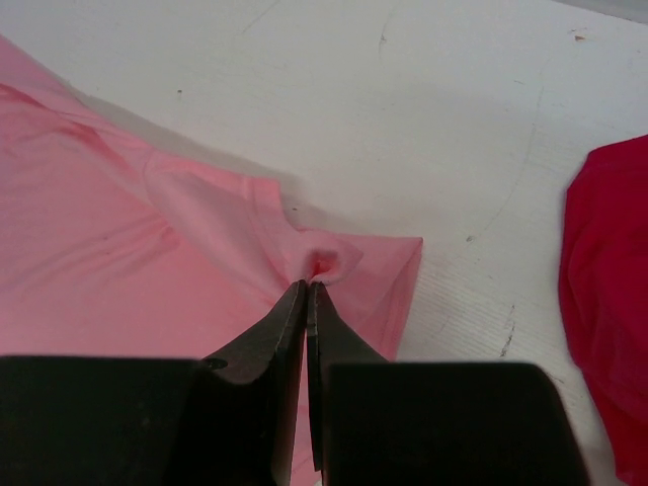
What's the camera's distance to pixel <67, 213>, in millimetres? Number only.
342

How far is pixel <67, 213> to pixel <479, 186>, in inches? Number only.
13.2

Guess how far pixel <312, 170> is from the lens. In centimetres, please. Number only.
29.4

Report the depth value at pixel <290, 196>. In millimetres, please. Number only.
295

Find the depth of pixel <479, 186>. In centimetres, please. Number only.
26.3

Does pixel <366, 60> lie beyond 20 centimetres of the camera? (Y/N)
Y

